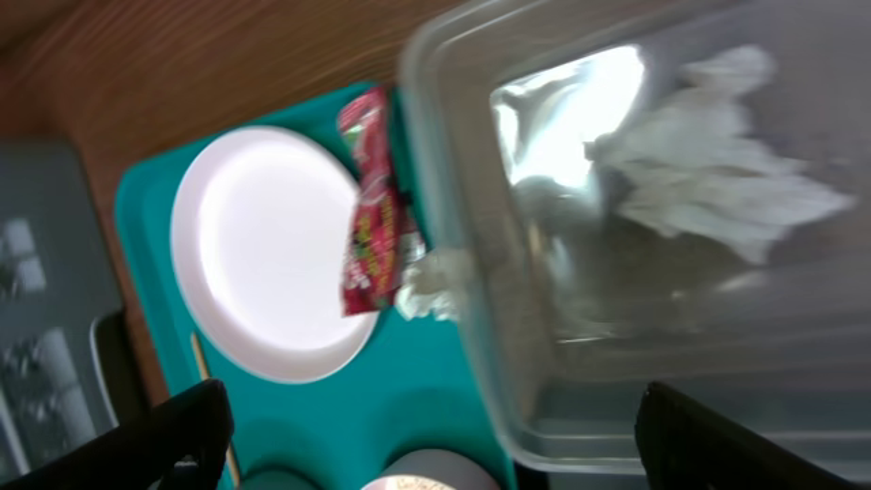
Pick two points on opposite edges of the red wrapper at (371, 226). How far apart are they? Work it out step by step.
True size ≈ 12.9 cm
Edge pixels: (370, 90), (373, 309)
Size in the image = √((373 − 370)² + (309 − 90)²) = 219 px
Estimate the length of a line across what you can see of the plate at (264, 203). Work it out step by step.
True size ≈ 18.7 cm
Edge pixels: (251, 126), (288, 381)
Size in the image = √((288 − 251)² + (381 − 126)²) = 258 px
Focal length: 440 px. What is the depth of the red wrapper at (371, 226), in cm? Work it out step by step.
Distance from the camera = focal length × true size / size in the image = 440 × 12.9 / 219 = 25.9 cm
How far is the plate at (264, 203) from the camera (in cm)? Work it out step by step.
Distance from the camera = focal length × true size / size in the image = 440 × 18.7 / 258 = 31.9 cm
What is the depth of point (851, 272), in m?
0.212
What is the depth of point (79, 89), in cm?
38.1
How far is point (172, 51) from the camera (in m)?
0.338
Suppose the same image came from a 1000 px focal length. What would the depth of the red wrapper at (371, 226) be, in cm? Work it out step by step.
Distance from the camera = focal length × true size / size in the image = 1000 × 12.9 / 219 = 58.9 cm
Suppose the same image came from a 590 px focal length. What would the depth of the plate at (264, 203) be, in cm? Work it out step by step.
Distance from the camera = focal length × true size / size in the image = 590 × 18.7 / 258 = 42.8 cm
